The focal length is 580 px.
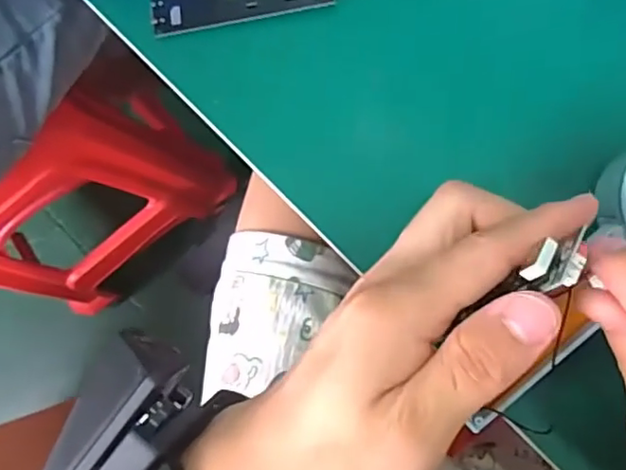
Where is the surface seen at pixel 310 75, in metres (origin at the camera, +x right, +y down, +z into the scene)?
(-0.001, -0.081, 0.299)

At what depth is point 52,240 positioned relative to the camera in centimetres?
113.9

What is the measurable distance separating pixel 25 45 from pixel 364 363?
0.485m

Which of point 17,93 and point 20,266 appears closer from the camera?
point 17,93

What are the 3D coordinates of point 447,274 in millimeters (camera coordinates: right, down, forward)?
(43, 13, 185)

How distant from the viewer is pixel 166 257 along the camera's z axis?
3.473 feet

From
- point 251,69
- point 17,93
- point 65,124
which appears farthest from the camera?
point 65,124

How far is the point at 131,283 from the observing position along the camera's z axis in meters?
1.056

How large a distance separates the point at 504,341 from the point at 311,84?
178mm

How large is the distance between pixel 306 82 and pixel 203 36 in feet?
0.180

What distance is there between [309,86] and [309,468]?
7.49 inches

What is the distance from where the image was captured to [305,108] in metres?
0.303

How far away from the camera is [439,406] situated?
6.71 inches

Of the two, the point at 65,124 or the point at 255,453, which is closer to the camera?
the point at 255,453

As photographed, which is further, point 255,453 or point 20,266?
point 20,266

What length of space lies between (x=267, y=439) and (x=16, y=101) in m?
0.477

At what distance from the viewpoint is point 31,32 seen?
52.2 centimetres

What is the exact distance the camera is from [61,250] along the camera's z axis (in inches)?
45.41

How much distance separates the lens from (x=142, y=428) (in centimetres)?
20.9

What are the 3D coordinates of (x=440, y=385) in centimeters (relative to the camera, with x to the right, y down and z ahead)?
(3.9, 4.5, 17.1)

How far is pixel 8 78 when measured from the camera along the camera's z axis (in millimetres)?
534

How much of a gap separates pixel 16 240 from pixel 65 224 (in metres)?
0.158

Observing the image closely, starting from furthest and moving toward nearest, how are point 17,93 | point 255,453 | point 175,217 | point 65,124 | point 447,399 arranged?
point 175,217 → point 65,124 → point 17,93 → point 255,453 → point 447,399
